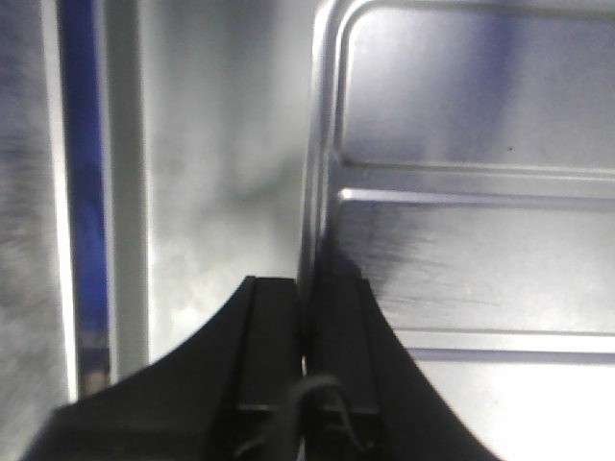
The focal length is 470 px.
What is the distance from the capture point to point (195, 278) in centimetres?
17.3

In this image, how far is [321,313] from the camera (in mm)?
98

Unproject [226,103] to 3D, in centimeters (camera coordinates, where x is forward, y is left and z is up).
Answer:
(16.0, 2.4, 3.6)

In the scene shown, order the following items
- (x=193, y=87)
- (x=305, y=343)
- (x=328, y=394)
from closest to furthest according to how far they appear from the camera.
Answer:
(x=328, y=394)
(x=305, y=343)
(x=193, y=87)

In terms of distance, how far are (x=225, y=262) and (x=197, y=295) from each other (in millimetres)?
16

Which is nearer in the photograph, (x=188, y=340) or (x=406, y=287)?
(x=188, y=340)

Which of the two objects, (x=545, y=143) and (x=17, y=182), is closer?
(x=545, y=143)

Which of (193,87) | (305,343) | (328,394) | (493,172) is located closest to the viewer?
(328,394)

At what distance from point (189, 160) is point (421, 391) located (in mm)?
117

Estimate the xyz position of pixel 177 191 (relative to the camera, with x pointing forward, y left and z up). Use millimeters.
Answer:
(168, 42, 6)

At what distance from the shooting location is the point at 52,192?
166mm

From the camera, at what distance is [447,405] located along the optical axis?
0.234 ft

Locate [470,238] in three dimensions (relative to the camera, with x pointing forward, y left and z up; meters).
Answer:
(0.129, -0.047, -0.008)

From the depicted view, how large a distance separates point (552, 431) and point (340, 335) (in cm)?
9.6

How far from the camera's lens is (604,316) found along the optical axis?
0.133 meters

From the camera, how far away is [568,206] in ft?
0.414

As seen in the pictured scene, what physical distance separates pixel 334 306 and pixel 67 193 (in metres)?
0.112

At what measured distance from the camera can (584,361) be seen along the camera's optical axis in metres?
0.137

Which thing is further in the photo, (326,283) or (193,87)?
(193,87)

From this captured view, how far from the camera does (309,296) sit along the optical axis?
10.8 centimetres

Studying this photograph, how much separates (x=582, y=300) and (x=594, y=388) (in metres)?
0.029

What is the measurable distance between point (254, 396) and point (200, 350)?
0.039 feet

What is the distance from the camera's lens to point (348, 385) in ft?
0.246
